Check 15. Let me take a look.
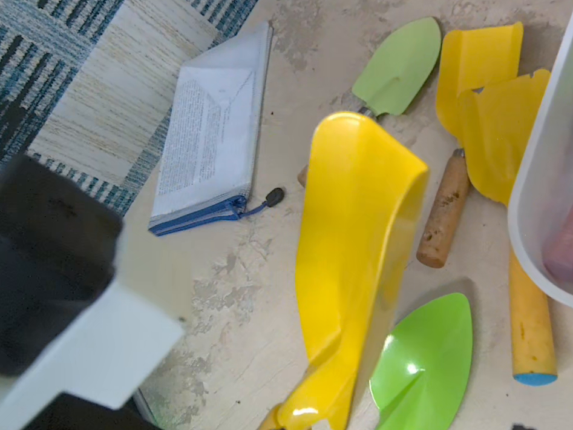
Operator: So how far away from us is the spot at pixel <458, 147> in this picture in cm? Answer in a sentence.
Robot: In camera coordinates, the spot at pixel <458, 147> has a depth of 31.6 cm.
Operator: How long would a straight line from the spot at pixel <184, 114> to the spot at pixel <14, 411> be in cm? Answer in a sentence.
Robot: The segment joining the spot at pixel <184, 114> and the spot at pixel <14, 411> has a length of 52.3 cm.
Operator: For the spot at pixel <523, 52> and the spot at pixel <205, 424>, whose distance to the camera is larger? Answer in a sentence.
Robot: Of the spot at pixel <523, 52> and the spot at pixel <205, 424>, the camera is farther from the spot at pixel <205, 424>.
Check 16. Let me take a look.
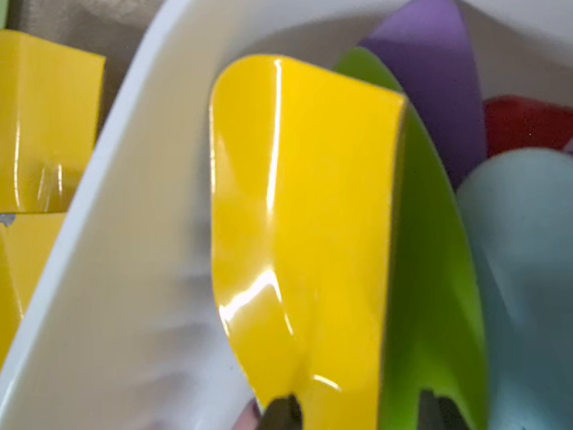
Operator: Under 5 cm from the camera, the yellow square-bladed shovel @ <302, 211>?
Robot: No
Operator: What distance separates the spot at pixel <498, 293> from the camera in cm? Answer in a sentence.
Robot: The range from the camera to the spot at pixel <498, 293> is 10.8 cm.
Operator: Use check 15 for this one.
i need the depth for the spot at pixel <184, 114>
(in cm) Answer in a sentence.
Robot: The camera sees the spot at pixel <184, 114> at a depth of 59.7 cm.
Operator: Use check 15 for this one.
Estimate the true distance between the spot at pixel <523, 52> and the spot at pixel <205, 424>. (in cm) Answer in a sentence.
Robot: The Euclidean distance from the spot at pixel <523, 52> to the spot at pixel <205, 424> measures 41.7 cm.
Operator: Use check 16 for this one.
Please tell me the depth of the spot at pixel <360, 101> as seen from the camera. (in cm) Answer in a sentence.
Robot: Along the camera's viewing axis, the spot at pixel <360, 101> is 9.9 cm out.
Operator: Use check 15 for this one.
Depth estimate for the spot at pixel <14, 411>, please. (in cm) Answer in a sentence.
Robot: The image puts the spot at pixel <14, 411> at a depth of 10.4 cm.
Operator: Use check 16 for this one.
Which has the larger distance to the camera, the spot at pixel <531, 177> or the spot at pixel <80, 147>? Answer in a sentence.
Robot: As for the spot at pixel <531, 177> and the spot at pixel <80, 147>, the farther away is the spot at pixel <80, 147>.
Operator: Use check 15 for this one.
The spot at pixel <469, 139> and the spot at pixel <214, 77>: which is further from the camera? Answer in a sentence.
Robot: Given the spot at pixel <469, 139> and the spot at pixel <214, 77>, the farther one from the lens is the spot at pixel <214, 77>.
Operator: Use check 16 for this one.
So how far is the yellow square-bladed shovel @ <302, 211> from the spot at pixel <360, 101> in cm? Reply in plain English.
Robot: Straight-line distance, the yellow square-bladed shovel @ <302, 211> to the spot at pixel <360, 101>: 2.4 cm.
